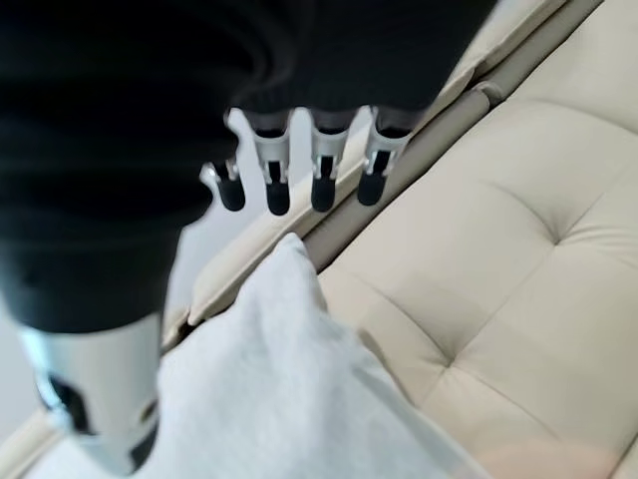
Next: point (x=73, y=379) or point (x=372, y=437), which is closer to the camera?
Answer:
point (x=73, y=379)
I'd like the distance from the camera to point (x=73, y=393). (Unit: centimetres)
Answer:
6.4 cm
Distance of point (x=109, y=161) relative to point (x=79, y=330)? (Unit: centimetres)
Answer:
3.3 cm
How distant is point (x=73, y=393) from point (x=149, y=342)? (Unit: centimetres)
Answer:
1.7 cm
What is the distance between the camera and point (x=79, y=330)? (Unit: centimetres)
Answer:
5.8 cm
